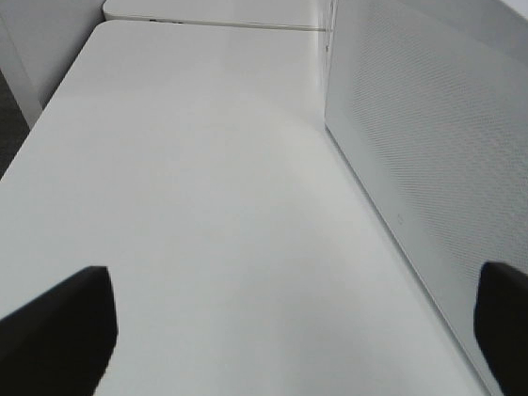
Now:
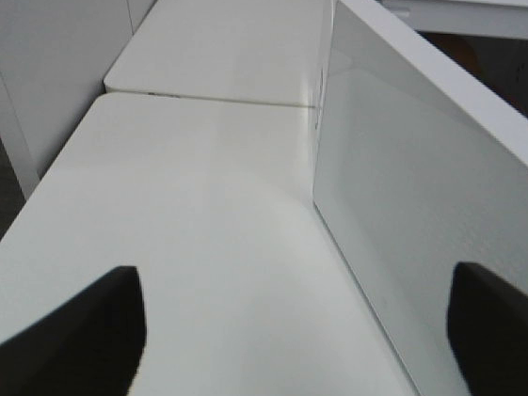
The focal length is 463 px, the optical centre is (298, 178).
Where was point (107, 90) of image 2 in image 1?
[107, 18]
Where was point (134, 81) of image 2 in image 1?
[134, 7]
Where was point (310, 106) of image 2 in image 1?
[320, 29]
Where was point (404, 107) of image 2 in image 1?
[426, 2]
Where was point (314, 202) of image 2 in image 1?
[327, 126]
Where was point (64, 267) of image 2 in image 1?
[73, 194]
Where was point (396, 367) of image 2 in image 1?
[413, 285]
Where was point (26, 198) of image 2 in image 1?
[31, 129]
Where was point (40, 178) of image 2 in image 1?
[42, 108]
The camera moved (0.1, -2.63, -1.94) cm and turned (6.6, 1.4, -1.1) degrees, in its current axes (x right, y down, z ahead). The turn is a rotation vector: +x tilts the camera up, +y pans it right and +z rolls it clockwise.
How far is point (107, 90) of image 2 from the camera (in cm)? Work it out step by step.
Same point in image 1: (107, 18)
Lens distortion: small
With the camera's turn undone = (107, 18) rotated by (-6.6, -1.4, 1.1) degrees = (103, 71)
Disparity in y = 71 - 90 = -19 px
Pixels from centre = 71 - 178 = -107 px
Depth = (focal length * move down - pixels from centre * move ahead) / disparity = (463 * (-2.63) - (-107) * (-1.94)) / (-19) = (-1217.69 - 207.58) / (-19) = -1425.27 / (-19) = 75.0 cm
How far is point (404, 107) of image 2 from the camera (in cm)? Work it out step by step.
Same point in image 1: (426, 2)
Lens distortion: small
With the camera's turn undone = (426, 2) rotated by (-6.6, -1.4, 1.1) degrees = (412, 64)
Disparity in y = 64 - 107 = -43 px
Pixels from centre = 64 - 178 = -114 px
Depth = (focal length * move down - pixels from centre * move ahead) / disparity = (463 * (-2.63) - (-114) * (-1.94)) / (-43) = (-1217.69 - 221.16) / (-43) = -1438.85 / (-43) = 33.5 cm
